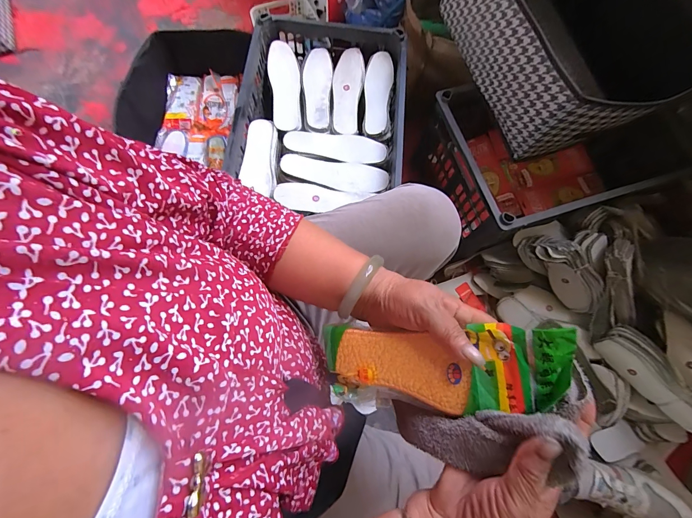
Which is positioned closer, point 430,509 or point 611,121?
point 430,509

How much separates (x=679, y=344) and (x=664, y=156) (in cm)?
44.0

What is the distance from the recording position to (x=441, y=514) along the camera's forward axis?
251mm

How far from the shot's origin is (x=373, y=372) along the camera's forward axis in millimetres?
309

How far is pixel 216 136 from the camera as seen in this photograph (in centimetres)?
87.1

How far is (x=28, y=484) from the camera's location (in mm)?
126

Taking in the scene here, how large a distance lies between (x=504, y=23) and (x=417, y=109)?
0.367 meters

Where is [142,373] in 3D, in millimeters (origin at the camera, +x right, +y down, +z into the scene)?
(-106, 60, 169)

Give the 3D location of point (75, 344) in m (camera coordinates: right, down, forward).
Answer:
(-0.120, 0.038, 0.144)

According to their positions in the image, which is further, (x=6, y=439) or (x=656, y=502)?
(x=656, y=502)

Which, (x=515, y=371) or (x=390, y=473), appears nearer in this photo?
(x=515, y=371)

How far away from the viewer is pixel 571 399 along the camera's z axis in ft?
0.806

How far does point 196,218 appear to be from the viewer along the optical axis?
0.270m

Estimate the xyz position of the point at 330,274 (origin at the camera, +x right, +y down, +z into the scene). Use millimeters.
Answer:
(-15, 15, 317)

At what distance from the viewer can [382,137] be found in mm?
740

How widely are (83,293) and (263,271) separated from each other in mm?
175

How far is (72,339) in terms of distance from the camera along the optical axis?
14.4cm

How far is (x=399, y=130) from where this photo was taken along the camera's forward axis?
702mm

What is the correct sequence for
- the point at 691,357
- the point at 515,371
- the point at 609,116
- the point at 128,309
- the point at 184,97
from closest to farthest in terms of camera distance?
the point at 128,309 < the point at 515,371 < the point at 609,116 < the point at 691,357 < the point at 184,97

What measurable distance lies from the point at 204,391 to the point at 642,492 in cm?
86.3

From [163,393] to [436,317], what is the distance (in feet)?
0.654

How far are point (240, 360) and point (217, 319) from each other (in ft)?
0.111

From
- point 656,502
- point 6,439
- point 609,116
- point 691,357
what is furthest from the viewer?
point 691,357
